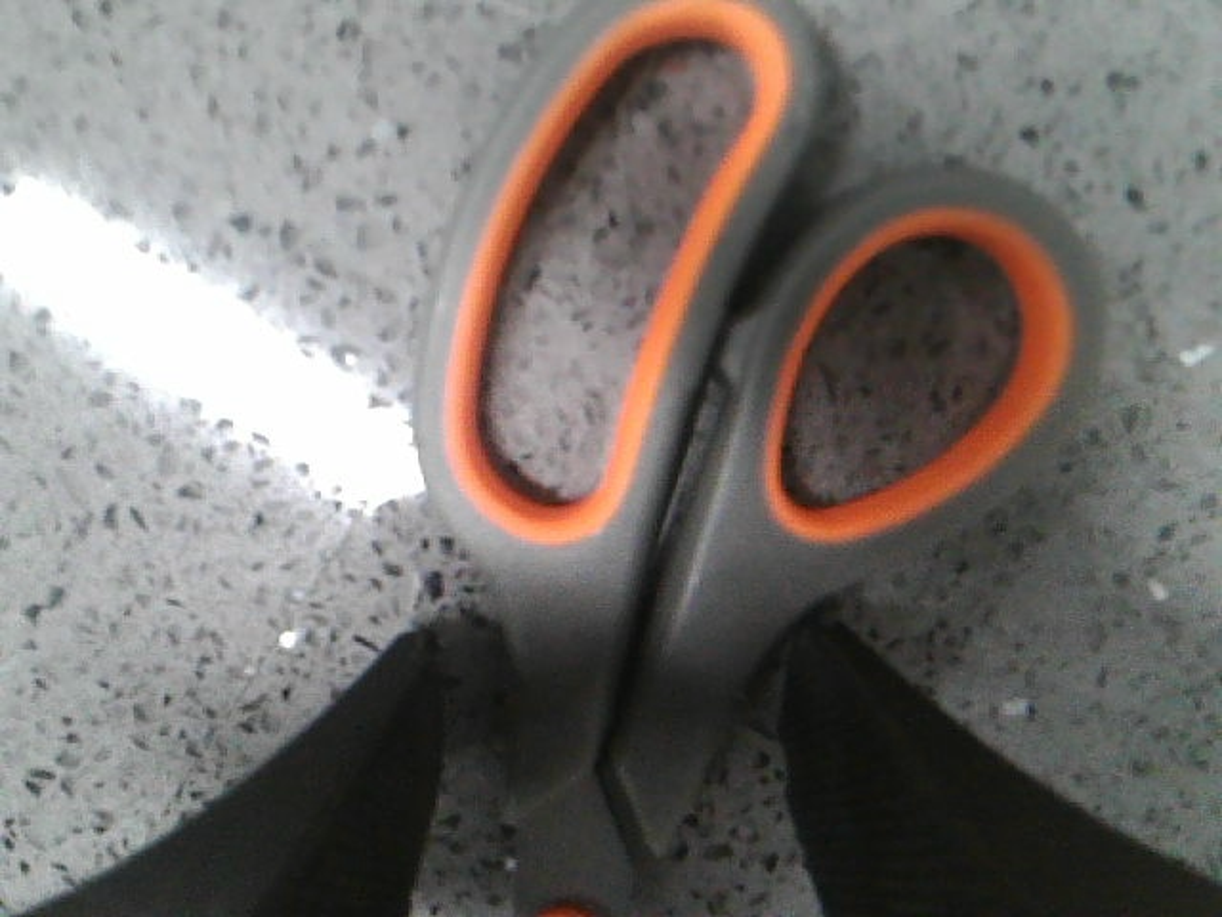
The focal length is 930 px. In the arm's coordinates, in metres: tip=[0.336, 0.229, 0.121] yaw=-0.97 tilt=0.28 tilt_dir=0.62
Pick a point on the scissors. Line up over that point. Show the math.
Scissors: at (631, 554)
Going straight down, the gripper lands at: (623, 689)
Offset right in the picture ≈ 0.001 m
Offset up in the picture ≈ 0.017 m
Picture right, in the arm's axes = (cos(yaw), sin(yaw)) = (cos(-0.97), sin(-0.97)) = (0.565, -0.825)
Picture up, in the arm's axes = (-sin(yaw), cos(yaw)) = (0.825, 0.565)
Move = offset right × picture right + offset up × picture up = 0.001 × (0.565, -0.825) + 0.017 × (0.825, 0.565) = (0.015, 0.009) m
Goal = tip + move = (0.336, 0.229) + (0.015, 0.009) = (0.351, 0.238) m
Length of the move = √(0.015² + 0.009²) = 0.017 m
Lined up before the move (within 0.02 m)? 0.017 < 0.02, so yes
